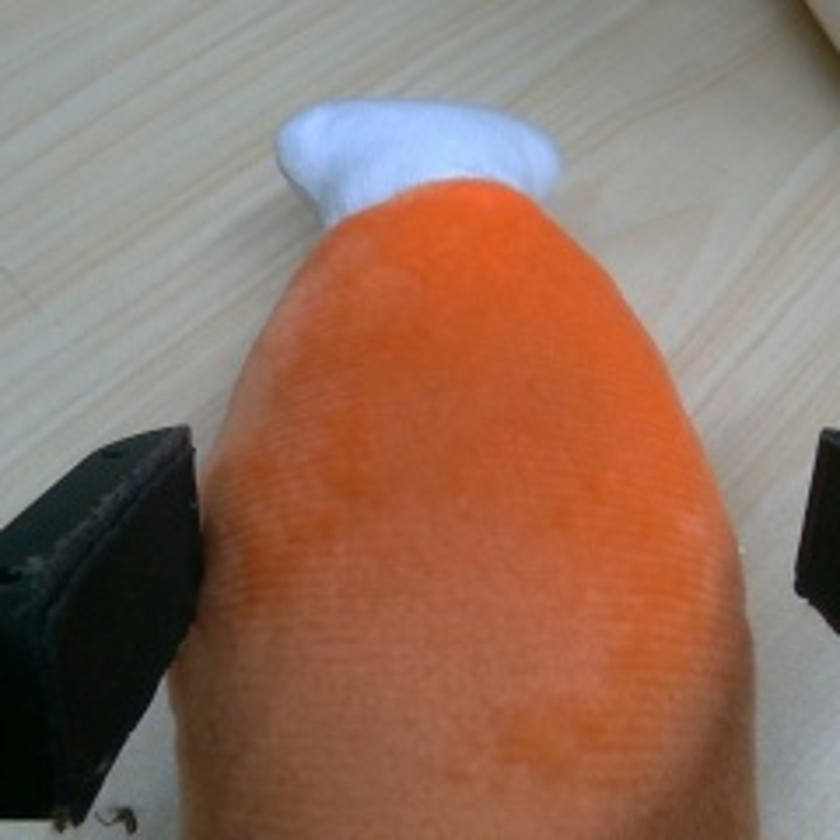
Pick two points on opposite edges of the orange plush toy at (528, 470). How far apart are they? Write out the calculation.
Real size ~ 5.7 cm
Edge pixels: (208, 470), (708, 470)
Apparent size = 708 - 208 = 500 px
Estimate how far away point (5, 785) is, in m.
0.06
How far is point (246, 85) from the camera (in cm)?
18.6
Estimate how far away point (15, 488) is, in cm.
14.3
